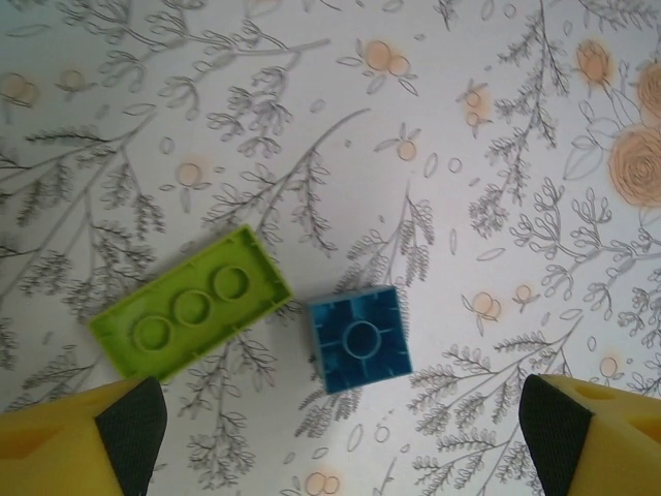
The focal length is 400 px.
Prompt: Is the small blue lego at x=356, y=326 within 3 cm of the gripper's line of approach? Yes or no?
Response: yes

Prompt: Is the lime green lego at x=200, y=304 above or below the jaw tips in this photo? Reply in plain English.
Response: The lime green lego at x=200, y=304 appears above the jaw tips in the photo.

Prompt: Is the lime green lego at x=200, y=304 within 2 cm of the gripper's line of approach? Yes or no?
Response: no

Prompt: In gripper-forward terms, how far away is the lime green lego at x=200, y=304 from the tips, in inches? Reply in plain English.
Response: The approach depth from the fingertips to the lime green lego at x=200, y=304 is about 2.1 in.

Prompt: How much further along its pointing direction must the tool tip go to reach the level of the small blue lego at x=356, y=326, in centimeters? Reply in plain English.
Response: Along the gripper's pointing direction, the small blue lego at x=356, y=326 lies ahead of the fingertips by 5.2 cm.

